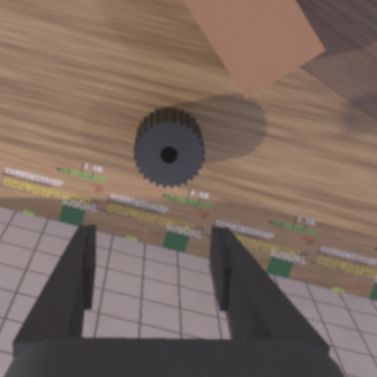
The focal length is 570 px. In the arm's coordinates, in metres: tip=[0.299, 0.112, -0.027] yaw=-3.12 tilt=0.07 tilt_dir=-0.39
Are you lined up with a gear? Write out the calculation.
Gear: at (169, 160)
Spot straight below the gripper: (155, 181)
Offset right in the picture ≈ 0.005 m
Offset up in the picture ≈ 0.008 m
Picture right, in the arm's axes = (cos(yaw), sin(yaw)) = (cos(-3.12), sin(-3.12)) = (-1.000, -0.022)
Picture up, in the arm's axes = (-sin(yaw), cos(yaw)) = (0.022, -1.000)
Move = offset right × picture right + offset up × picture up = 0.005 × (-1.000, -0.022) + 0.008 × (0.022, -1.000) = (-0.005, -0.008) m
Target = tip + move = (0.299, 0.112) + (-0.005, -0.008) = (0.294, 0.104) m
Length of the move = √((-0.005)² + (-0.008)²) = 0.009 m
Lined up (within 0.02 m)? 0.009 < 0.02, so yes
